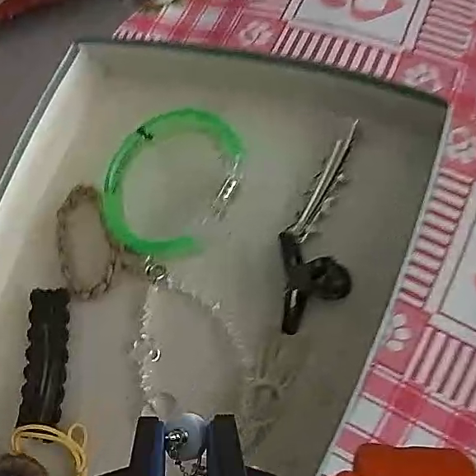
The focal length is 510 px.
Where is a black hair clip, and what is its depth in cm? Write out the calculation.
Location: (50, 306)
Opposite edges: (39, 424), (53, 288)
Size in the image = √((53 - 39)² + (424 - 288)²) = 137 px
True size ≈ 7.2 cm
Depth = focal length × true size / size in the image = 510 × 7.2 / 137 = 26.8 cm
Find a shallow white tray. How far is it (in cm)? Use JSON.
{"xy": [288, 113], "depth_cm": 22.9}
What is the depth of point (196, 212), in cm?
24.2
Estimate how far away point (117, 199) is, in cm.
25.6
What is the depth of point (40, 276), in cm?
27.8
